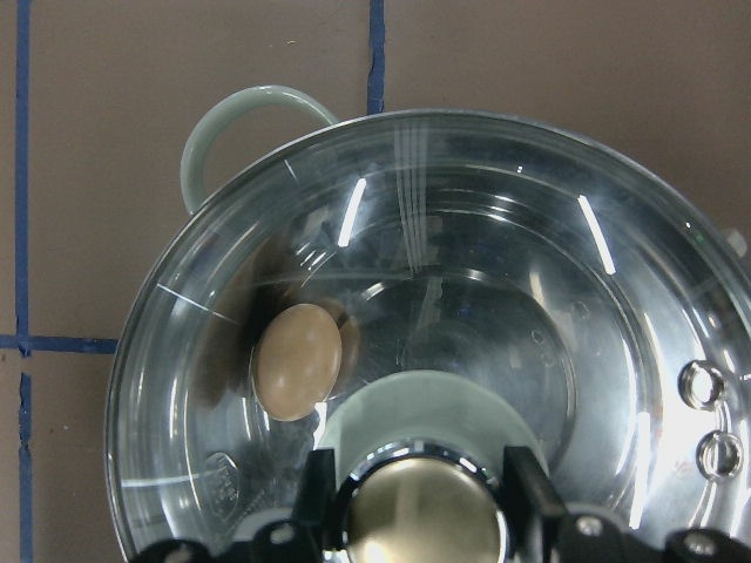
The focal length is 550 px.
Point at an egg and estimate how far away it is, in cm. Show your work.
Position in the image: (298, 352)
Opposite edges: (273, 416), (321, 308)
Size in the image = √((321 − 273)² + (416 − 308)²) = 118 px
Real size ≈ 5.7 cm
Distance from the camera = focal length × real size ÷ size in the image = 550 × 5.7 ÷ 118 = 26.6 cm
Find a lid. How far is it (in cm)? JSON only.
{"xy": [360, 217], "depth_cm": 24.0}
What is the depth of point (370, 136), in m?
0.20
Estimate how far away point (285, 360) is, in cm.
26.1
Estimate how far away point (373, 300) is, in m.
0.28
